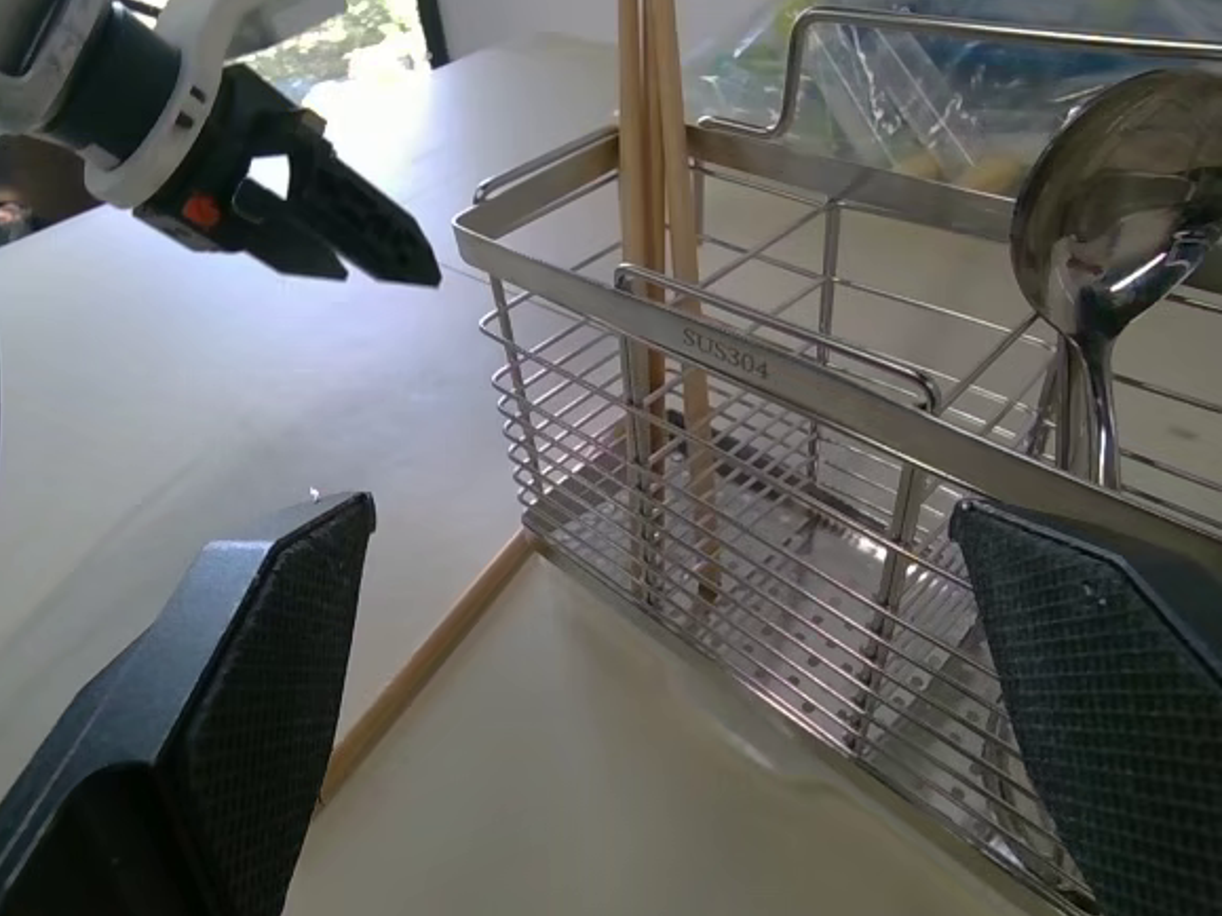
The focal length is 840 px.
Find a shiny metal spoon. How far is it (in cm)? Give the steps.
Pixel: (1117, 222)
Edges: (1013, 220), (1173, 286)
Span in the image = √((1173 − 1013)² + (286 − 220)²) = 173 px
Real span ≈ 3.3 cm
Distance from the camera = focal length × real span / span in the image = 840 × 3.3 / 173 = 16.0 cm
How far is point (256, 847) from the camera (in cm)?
6.8
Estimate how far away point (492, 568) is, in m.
0.33
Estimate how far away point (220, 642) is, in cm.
6.6
